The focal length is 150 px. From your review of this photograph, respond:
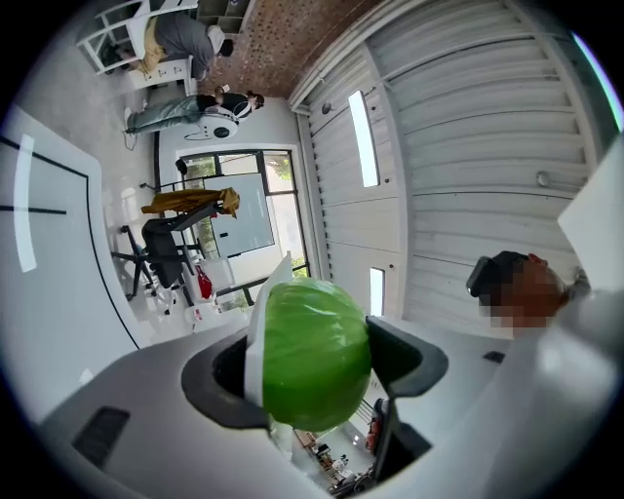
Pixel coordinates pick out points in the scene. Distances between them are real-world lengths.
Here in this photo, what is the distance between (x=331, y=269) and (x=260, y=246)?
1722 millimetres

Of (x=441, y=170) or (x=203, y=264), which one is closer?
(x=441, y=170)

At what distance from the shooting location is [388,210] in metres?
1.785

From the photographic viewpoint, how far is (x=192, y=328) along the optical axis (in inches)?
69.73

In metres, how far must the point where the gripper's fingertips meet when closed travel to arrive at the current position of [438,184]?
1.815

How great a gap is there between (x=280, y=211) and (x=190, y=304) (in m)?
2.481

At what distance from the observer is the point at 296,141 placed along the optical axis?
266.9 centimetres

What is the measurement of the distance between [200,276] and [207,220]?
126.4 cm

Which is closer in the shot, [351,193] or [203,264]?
[203,264]

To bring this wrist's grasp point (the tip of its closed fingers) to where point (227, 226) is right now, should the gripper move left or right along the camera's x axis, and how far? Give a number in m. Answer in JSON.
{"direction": "left", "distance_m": 1.266}

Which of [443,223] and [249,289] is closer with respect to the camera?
[443,223]

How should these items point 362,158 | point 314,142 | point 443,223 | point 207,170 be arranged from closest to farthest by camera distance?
point 443,223 → point 362,158 → point 207,170 → point 314,142

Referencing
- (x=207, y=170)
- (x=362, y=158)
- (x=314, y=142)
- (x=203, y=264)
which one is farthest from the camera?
(x=314, y=142)

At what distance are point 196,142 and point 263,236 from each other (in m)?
2.017

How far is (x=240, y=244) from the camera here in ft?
6.812

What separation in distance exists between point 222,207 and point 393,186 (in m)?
1.857

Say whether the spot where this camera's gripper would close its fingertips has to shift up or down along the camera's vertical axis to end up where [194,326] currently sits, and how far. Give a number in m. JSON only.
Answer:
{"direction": "down", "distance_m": 1.214}

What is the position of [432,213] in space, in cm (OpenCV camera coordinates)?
(128.3, -37.7, 133.5)

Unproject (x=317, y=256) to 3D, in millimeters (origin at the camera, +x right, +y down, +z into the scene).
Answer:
(65, 188, 3288)

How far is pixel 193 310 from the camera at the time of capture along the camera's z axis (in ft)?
5.864

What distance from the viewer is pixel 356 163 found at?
6.501 ft

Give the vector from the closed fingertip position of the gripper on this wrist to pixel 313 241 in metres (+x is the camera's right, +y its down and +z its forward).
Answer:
(-0.030, -0.211, 3.083)

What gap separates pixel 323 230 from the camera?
10.301 feet

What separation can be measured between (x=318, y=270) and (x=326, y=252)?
45.1cm

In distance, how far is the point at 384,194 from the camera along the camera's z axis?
5.784 ft

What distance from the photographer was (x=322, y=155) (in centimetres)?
256.2

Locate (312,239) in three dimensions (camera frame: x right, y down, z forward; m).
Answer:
(-0.043, -0.199, 3.173)
